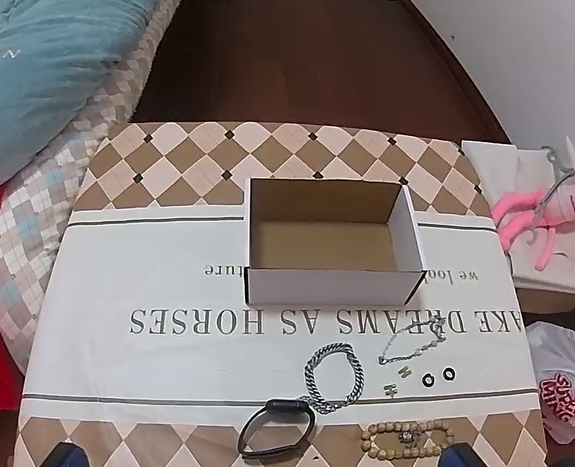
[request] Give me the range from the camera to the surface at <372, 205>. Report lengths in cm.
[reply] The depth is 49.3 cm.
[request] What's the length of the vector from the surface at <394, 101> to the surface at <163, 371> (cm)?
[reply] Just about 136.2 cm.
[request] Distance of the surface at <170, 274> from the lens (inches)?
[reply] It's 17.9 in away.
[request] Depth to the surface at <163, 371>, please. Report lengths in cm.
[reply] The depth is 38.6 cm.
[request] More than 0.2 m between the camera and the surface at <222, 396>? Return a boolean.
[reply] True
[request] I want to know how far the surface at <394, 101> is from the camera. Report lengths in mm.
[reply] I'd estimate 1479 mm.
